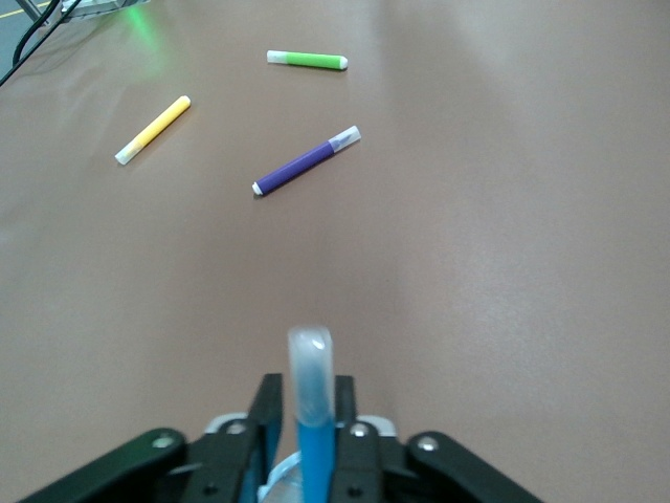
Q1. Which is nearest the camera out of the point at x=134, y=246 and the point at x=485, y=214?
A1. point at x=485, y=214

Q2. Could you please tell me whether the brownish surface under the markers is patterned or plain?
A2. Plain, with no printed pattern

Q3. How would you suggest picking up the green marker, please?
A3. Grip it gently around its barrel

Q4. What's the depth of the blue marker at x=314, y=456 in this frame, in cm? Just the number.
A4. 15.0

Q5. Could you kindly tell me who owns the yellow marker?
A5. I'm afraid the photo can't show who owns the yellow marker.

Q6. I need to know which of the point at x=87, y=24 and the point at x=286, y=253 is farther from the camera.
A6. point at x=87, y=24

